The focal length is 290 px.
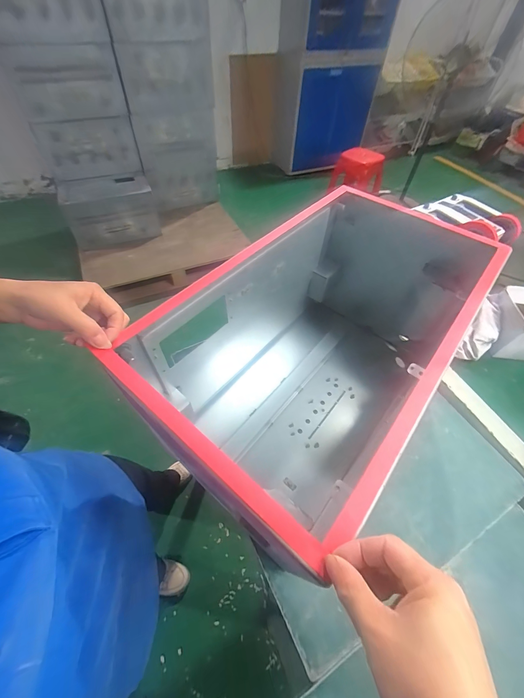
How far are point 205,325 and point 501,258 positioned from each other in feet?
1.493

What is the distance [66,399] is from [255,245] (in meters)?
1.435

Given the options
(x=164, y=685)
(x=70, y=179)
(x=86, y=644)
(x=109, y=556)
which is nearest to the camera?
(x=86, y=644)

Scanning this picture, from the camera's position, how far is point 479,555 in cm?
48.8

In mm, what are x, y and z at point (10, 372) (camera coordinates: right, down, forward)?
(-1286, 115, 1454)

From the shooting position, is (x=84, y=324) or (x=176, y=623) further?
(x=176, y=623)

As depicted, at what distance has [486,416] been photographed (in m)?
0.615

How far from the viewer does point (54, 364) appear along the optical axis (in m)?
1.494

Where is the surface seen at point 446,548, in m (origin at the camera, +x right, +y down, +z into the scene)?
(0.302, 0.327, 0.480)

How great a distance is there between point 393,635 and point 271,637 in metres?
1.124

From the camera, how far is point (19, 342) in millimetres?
1491

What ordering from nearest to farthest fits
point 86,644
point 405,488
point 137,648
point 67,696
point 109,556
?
point 67,696
point 86,644
point 109,556
point 137,648
point 405,488

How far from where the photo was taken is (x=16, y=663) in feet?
0.567

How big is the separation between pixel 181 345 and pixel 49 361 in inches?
58.05

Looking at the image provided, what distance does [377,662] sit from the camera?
145 millimetres

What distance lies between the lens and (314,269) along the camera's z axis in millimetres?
654

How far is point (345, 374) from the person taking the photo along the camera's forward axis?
66.3 cm

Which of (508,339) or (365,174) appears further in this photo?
(365,174)

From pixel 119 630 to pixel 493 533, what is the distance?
0.593 metres

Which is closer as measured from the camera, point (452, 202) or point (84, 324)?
point (84, 324)

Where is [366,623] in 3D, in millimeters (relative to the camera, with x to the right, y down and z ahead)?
(56, 148, 158)

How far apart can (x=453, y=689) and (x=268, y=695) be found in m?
1.161

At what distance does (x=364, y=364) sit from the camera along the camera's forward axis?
673 mm
